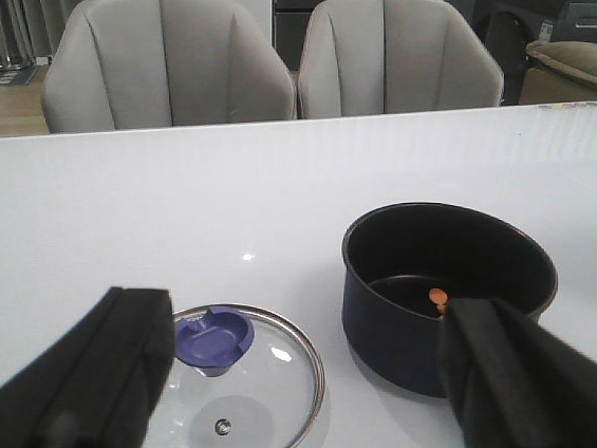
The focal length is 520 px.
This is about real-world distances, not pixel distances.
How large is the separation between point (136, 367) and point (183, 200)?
602 millimetres

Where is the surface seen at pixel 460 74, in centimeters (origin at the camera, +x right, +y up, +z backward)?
(36.9, 34.2, -117.8)

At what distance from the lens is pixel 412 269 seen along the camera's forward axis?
532 mm

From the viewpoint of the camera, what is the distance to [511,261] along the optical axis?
1.530 feet

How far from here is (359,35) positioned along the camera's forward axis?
1.167 metres

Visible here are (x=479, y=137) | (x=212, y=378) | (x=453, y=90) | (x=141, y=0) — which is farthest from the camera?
(x=453, y=90)

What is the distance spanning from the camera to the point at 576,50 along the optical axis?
168.9cm

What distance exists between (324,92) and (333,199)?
502 mm

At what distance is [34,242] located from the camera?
0.588m

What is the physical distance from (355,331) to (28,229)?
0.404 meters

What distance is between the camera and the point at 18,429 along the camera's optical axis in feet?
0.233

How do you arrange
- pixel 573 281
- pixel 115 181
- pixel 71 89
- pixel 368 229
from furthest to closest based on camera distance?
pixel 71 89, pixel 115 181, pixel 573 281, pixel 368 229

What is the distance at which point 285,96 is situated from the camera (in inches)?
41.76

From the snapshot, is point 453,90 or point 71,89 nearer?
point 71,89

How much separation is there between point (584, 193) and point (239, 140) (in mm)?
517

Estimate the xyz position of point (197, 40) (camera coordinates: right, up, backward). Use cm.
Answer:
(-21.0, 38.0, -107.8)

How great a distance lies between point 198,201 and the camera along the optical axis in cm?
67.4

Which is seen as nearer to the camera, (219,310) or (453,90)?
(219,310)

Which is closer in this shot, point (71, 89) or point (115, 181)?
point (115, 181)

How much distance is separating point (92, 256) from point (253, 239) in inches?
6.79

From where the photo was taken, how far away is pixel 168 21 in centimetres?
107.3

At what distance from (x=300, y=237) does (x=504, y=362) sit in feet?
1.702

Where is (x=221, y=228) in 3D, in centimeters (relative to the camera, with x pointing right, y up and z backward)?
(-9.1, -0.6, -62.0)
